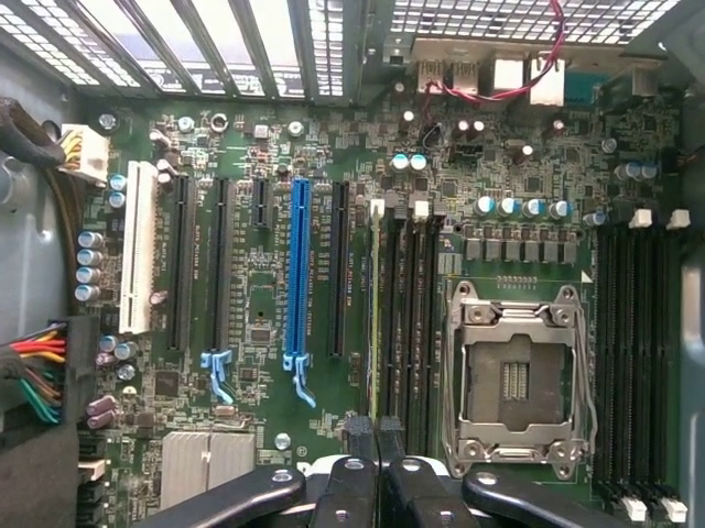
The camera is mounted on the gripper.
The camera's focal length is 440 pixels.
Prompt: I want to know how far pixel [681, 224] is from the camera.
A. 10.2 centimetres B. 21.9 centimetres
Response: B.

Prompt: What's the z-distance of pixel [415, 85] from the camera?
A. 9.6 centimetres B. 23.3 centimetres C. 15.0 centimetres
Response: B.

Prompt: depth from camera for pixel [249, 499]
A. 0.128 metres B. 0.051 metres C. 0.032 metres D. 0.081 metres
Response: D.

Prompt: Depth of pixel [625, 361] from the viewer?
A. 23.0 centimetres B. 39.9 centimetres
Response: A.

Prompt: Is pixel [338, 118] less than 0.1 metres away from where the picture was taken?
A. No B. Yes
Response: A.

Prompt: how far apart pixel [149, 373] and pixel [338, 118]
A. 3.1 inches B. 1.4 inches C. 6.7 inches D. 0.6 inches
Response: C.

